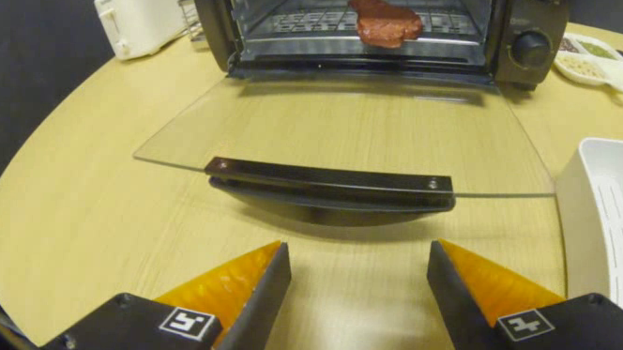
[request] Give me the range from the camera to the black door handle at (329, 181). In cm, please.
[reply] Depth: 15.3 cm.
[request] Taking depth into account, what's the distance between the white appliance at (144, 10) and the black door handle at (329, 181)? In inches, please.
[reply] approx 19.3 in
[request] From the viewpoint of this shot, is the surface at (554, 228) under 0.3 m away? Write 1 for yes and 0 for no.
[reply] 1
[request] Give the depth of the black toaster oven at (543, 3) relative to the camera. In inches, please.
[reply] Somewhere near 5.7 in.
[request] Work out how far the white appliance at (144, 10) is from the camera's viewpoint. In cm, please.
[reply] 38.2 cm.
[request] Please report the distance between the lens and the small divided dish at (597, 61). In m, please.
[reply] 0.229 m.
